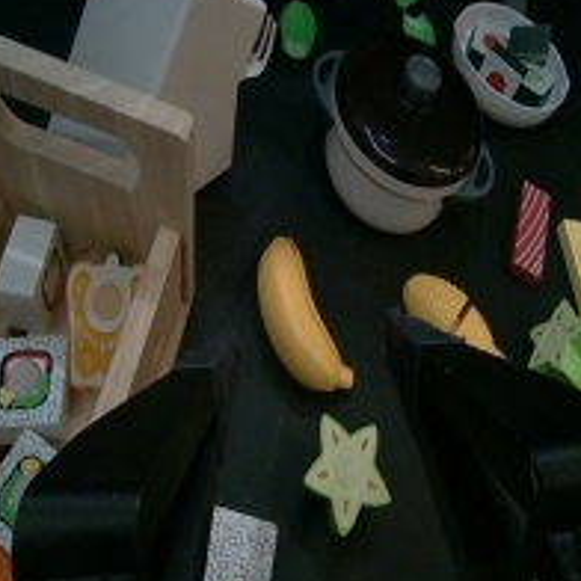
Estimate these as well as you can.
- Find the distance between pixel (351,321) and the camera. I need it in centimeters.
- Looks like 29.1 centimeters.
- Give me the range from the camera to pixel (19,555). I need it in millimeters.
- Somewhere near 70 millimeters.
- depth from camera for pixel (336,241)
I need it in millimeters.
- I'd estimate 310 millimeters.
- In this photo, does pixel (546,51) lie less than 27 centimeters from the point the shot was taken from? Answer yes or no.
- no
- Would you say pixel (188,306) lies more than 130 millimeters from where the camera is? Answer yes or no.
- yes
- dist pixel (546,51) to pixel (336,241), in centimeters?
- Somewhere around 23.5 centimeters.
